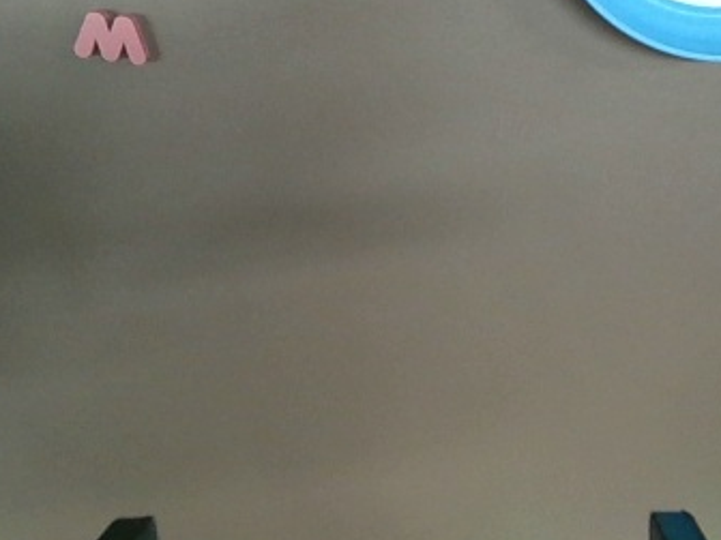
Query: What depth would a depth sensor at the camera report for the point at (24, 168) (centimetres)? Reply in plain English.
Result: Maybe 47.1 cm.
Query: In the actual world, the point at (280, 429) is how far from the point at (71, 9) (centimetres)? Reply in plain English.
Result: Just about 27.3 cm.
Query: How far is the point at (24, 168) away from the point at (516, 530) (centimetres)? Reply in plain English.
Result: It's about 37.8 cm.
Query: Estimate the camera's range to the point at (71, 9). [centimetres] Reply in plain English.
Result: 42.7 cm or so.
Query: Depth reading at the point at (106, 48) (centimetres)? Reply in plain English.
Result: The point at (106, 48) sits about 42.6 cm away.
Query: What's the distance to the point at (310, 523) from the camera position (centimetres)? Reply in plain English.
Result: Around 57.4 cm.
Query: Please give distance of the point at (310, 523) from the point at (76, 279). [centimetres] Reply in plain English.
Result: Around 22.2 cm.
